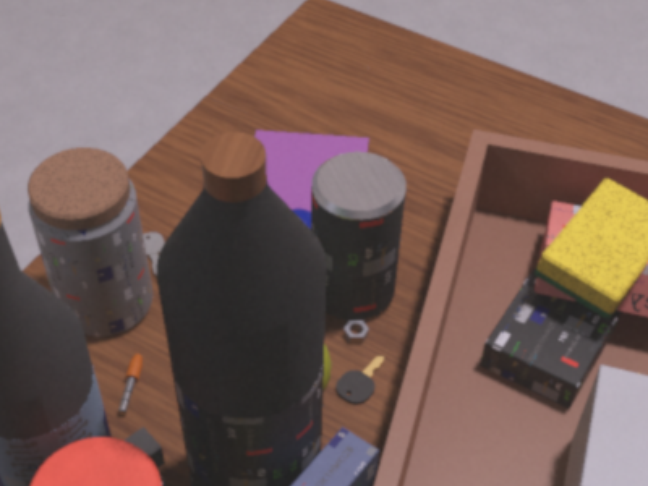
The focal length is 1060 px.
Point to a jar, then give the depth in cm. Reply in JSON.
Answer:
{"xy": [91, 238], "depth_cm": 71.2}

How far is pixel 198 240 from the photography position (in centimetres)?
50.4

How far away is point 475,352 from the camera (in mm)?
791

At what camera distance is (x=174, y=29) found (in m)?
2.181

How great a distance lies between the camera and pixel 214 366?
53.8 cm

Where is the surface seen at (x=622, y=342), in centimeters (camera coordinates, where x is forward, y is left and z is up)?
(80.0, -22.2, -7.5)

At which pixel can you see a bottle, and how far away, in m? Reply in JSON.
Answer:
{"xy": [243, 339], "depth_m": 0.517}

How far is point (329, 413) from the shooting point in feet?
2.481

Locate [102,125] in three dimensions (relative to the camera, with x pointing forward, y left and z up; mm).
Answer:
(1986, 418, 222)

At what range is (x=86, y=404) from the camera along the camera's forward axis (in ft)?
1.916

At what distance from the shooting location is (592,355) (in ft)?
2.477

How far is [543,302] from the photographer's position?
78.7cm
